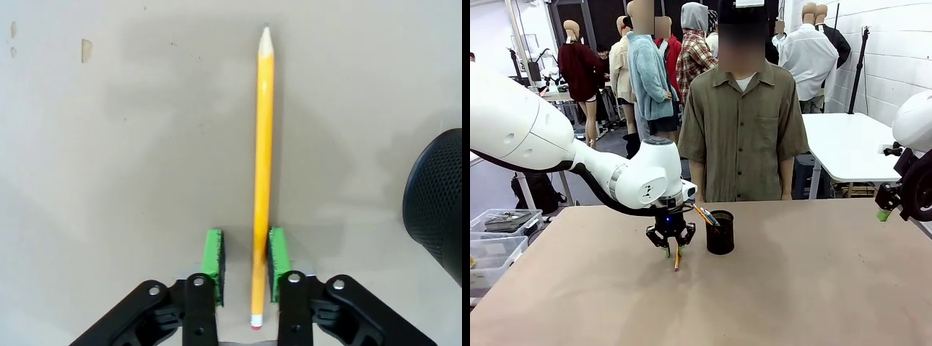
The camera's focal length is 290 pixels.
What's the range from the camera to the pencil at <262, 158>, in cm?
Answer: ~13.5 centimeters
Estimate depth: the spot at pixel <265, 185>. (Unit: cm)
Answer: ~14.0 centimeters
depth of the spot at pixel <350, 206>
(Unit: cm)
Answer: ~15.1 centimeters
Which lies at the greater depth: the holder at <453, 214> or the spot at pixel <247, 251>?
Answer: the spot at pixel <247, 251>
